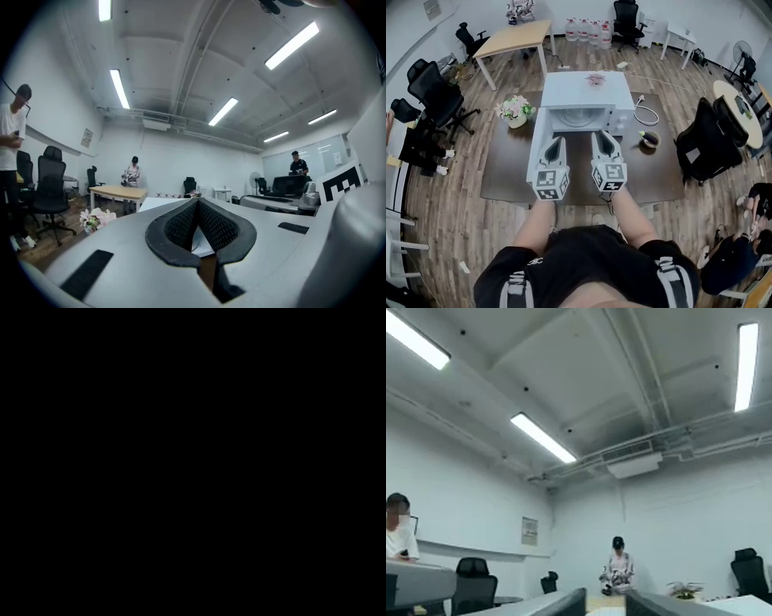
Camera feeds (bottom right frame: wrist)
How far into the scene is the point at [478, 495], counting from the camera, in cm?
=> Close to 322 cm.
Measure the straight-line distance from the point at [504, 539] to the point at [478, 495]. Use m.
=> The distance is about 0.94 m.
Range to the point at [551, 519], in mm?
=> Close to 4602 mm.
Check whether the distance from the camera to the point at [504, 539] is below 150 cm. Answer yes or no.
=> no
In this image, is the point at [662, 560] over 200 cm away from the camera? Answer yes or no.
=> yes
